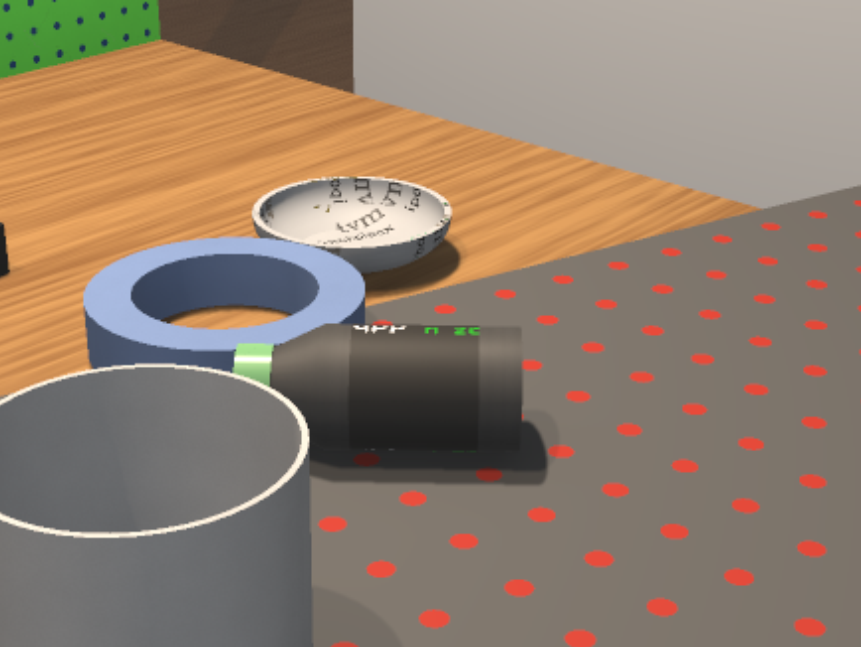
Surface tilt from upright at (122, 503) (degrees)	0
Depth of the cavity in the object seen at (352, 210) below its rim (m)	0.019
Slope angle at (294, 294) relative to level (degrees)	90
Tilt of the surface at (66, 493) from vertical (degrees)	0
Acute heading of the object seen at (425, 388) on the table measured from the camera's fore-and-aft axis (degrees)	90
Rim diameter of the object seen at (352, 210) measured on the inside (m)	0.085
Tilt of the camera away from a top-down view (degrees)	65
